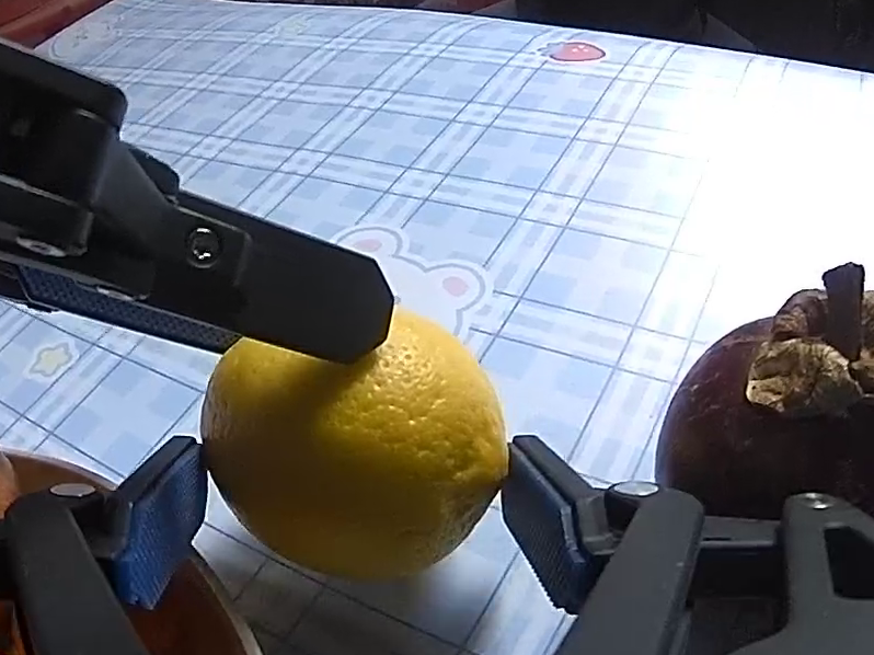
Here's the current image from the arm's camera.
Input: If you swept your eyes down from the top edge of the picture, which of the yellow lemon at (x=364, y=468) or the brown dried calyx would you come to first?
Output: the brown dried calyx
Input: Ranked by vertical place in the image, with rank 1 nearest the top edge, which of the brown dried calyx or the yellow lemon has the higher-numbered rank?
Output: the yellow lemon
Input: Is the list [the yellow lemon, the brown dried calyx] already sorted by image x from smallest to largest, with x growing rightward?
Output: yes
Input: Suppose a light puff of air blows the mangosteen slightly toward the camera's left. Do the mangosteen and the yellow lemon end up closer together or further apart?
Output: closer together
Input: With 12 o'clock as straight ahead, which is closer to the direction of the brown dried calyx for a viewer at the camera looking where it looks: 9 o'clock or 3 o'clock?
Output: 3 o'clock
